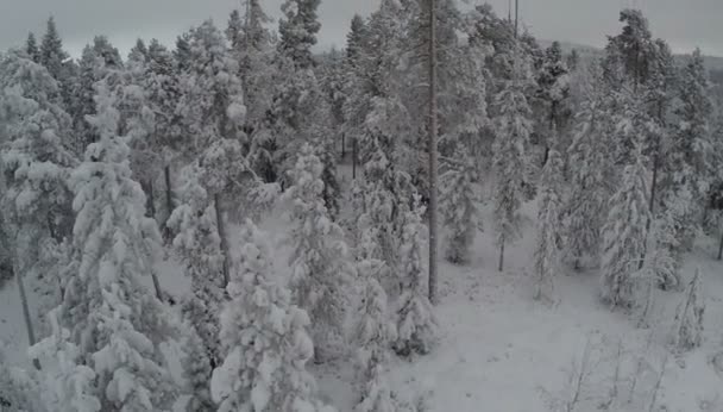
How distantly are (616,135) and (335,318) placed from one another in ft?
68.8

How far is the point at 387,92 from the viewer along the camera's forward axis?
23484 millimetres

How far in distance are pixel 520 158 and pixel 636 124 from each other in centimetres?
745

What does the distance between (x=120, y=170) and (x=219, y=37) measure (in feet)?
27.6

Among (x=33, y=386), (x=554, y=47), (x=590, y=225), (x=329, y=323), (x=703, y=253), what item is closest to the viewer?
(x=33, y=386)

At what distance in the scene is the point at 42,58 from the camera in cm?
4566

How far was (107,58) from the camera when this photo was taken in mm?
35406

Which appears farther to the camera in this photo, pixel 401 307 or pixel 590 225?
pixel 590 225

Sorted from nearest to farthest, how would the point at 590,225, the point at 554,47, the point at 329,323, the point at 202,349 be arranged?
the point at 202,349, the point at 329,323, the point at 590,225, the point at 554,47

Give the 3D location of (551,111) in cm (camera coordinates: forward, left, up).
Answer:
(4847, -1705, 850)

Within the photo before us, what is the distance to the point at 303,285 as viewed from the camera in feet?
68.9

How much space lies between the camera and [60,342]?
41.1ft

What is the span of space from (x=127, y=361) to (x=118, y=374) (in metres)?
0.39

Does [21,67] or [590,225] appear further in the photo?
[590,225]

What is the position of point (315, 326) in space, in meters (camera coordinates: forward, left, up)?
(21.97, 1.87, -4.92)

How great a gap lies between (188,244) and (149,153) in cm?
1416

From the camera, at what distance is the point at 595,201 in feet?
105

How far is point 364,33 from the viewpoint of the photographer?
32.8 m

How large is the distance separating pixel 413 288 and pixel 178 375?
390 inches

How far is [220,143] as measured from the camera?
2205cm

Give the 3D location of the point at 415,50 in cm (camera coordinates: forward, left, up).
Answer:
(2148, -216, 618)

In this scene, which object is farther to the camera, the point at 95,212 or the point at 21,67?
the point at 21,67

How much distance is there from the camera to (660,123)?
32531 millimetres
